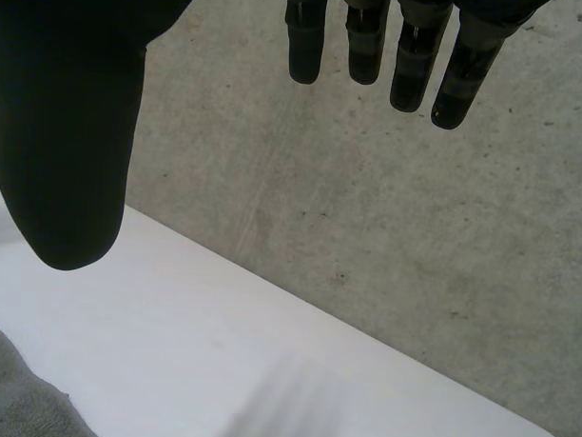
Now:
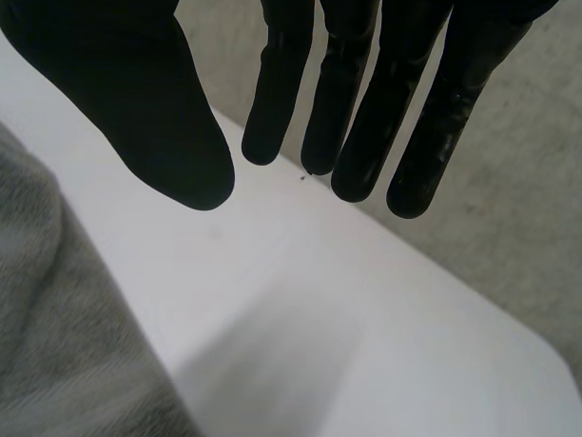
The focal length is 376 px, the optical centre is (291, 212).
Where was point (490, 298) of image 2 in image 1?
[490, 397]
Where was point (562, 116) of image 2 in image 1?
[516, 226]
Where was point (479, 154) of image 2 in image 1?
[452, 264]
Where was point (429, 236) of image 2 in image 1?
[421, 343]
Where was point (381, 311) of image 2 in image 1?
out of view
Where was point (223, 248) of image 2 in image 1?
[246, 429]
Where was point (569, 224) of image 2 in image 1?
[544, 319]
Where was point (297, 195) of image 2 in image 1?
[294, 330]
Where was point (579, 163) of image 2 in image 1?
[539, 265]
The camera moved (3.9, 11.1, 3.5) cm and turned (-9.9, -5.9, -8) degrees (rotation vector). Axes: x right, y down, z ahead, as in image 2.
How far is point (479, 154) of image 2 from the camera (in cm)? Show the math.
Same point in image 1: (452, 264)
Lens distortion: small
Corrected for the turn = (452, 264) rotated by (9.9, 5.9, 8) degrees = (493, 225)
Parallax in y = 225 − 154 = 71 px
Pixels from centre = 225 − 212 = 13 px
Depth = (focal length × move down − pixels from centre × move ahead) / parallax = (376 × 11.1 − 13 × 3.5) / 71 = (4173.6 − 45.5) / 71 = 4128.1 / 71 = 58.1 cm
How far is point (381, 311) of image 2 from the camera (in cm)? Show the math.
Same point in image 1: out of view, so can't triangulate
Depth ≈ 42.1 cm
